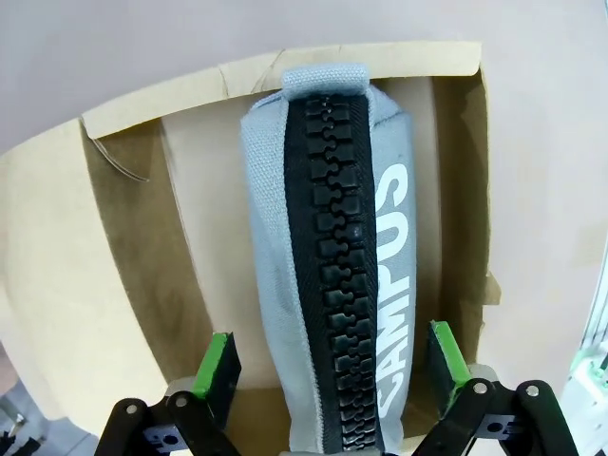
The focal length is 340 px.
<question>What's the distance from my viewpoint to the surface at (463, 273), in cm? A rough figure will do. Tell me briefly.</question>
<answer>Seen from the camera, the surface at (463, 273) lies at a depth of 19 centimeters.</answer>
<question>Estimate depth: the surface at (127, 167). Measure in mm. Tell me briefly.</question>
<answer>The camera is separated from the surface at (127, 167) by 167 millimeters.</answer>
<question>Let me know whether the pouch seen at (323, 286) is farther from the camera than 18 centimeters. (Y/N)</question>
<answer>N</answer>
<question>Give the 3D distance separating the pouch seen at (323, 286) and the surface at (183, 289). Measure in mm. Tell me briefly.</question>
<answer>From the pouch seen at (323, 286) to the surface at (183, 289) it is 146 millimeters.</answer>
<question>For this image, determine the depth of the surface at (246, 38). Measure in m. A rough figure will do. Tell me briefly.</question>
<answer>The estimated depth of the surface at (246, 38) from the camera is 0.19 meters.</answer>
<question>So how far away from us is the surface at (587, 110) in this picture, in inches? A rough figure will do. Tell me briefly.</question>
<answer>In camera coordinates, the surface at (587, 110) has a depth of 8 inches.</answer>
